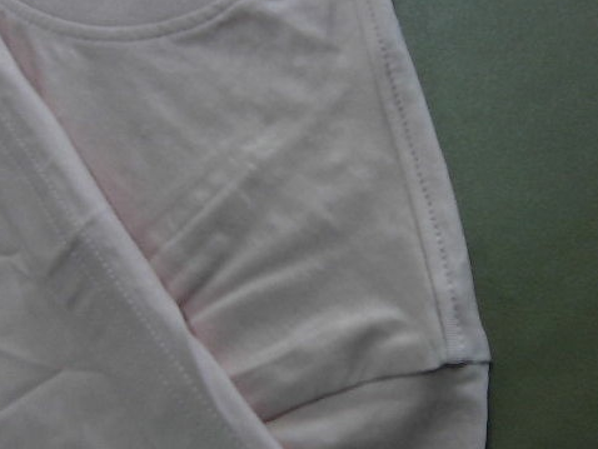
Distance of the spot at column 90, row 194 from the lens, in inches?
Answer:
7.0 inches
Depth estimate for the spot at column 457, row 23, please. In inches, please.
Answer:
6.3 inches
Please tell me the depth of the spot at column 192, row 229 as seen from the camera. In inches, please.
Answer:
6.8 inches
